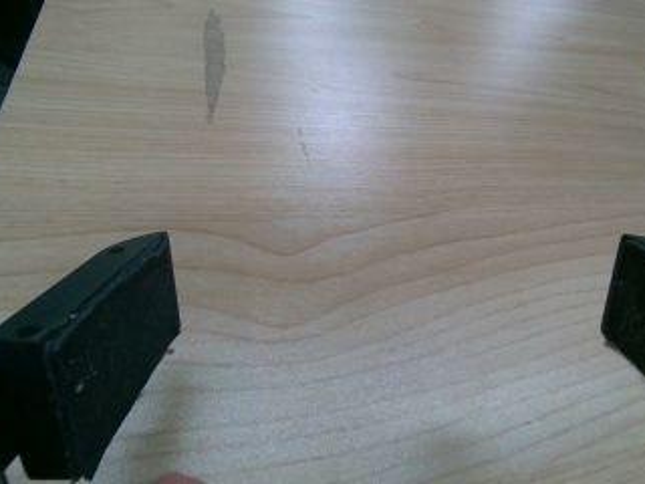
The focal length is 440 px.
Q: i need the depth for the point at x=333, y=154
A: Around 17.1 cm
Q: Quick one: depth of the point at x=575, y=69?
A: Around 25.4 cm
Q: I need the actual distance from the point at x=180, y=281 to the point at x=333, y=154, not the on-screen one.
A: Around 7.7 cm
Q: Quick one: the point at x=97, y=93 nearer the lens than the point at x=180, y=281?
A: No
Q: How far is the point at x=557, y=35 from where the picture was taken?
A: Around 28.2 cm
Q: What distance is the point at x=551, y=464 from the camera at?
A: Around 10.9 cm
